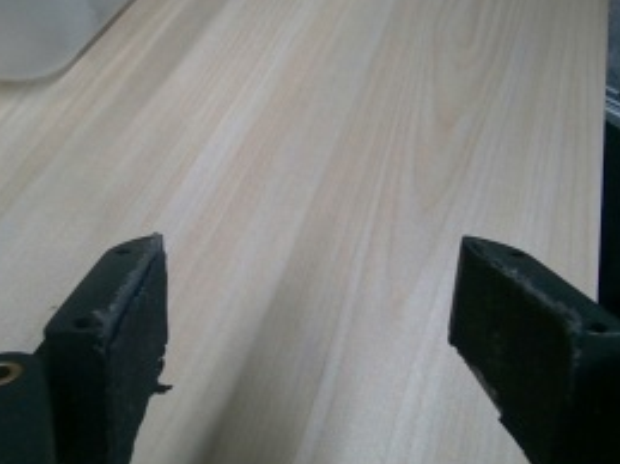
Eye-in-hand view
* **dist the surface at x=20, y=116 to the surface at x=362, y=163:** 118 mm
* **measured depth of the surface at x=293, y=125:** 192 mm
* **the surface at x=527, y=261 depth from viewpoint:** 94 mm
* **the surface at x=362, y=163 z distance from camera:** 192 mm
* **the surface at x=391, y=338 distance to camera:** 162 mm
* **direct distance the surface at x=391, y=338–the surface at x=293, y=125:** 84 mm
